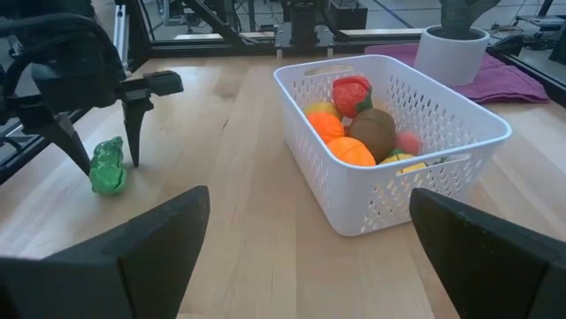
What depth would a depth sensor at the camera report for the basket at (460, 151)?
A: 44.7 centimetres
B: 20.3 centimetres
B: 20.3 centimetres

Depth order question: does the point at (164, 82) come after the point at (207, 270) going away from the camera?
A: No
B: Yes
B: Yes

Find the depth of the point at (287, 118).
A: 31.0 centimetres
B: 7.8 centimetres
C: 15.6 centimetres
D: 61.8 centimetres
A: 31.0 centimetres

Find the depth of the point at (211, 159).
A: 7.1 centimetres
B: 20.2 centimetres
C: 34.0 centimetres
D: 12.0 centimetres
C: 34.0 centimetres

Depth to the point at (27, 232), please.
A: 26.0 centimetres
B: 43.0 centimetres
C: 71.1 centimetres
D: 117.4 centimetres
A: 26.0 centimetres

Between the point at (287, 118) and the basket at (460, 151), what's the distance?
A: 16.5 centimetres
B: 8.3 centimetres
A: 16.5 centimetres

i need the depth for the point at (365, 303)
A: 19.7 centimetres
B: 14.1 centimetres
A: 19.7 centimetres

